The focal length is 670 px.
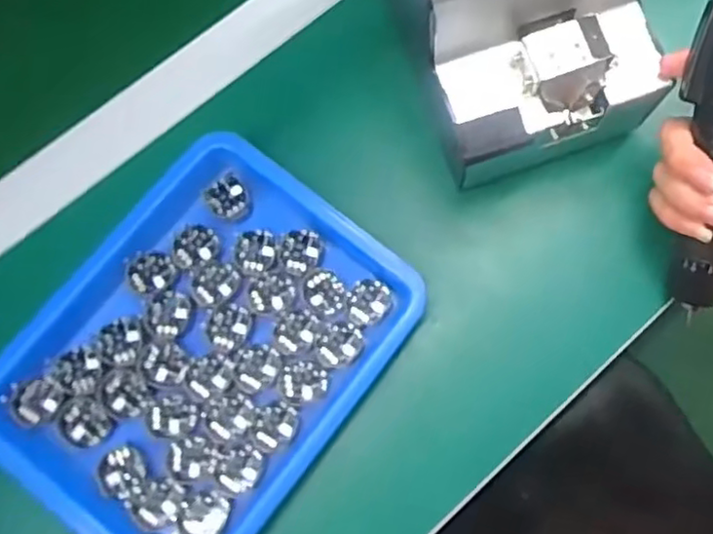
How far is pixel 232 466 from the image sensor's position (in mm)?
409

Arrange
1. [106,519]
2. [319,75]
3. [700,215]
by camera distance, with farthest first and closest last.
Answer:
1. [319,75]
2. [106,519]
3. [700,215]

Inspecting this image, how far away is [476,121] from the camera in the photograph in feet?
1.141

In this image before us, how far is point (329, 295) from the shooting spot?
1.356 feet

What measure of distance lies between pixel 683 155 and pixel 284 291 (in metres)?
0.241

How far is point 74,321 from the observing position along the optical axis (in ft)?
1.401

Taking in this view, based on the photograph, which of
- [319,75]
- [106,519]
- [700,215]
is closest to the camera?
[700,215]

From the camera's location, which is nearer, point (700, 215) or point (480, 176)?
point (700, 215)

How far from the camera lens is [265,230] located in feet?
1.393

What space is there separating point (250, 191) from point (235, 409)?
129 mm

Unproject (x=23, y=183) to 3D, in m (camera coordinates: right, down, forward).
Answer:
(-0.207, -0.055, 0.460)

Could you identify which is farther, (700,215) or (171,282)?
(171,282)

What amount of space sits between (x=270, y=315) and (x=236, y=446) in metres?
0.075

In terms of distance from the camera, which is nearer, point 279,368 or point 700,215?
point 700,215

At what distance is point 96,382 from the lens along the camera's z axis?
42.2 cm

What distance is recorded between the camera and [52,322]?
1.366 feet

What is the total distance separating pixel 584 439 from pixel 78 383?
37.3 cm

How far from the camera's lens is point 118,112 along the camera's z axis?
466 millimetres

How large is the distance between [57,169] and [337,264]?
19.5cm

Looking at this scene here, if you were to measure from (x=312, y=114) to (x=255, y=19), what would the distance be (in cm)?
9.0

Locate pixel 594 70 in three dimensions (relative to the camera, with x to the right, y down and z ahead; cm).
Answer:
(12.4, -10.3, 33.2)

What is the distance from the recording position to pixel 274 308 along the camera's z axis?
16.42 inches

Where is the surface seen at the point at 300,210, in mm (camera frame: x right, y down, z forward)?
(-33, -35, 421)
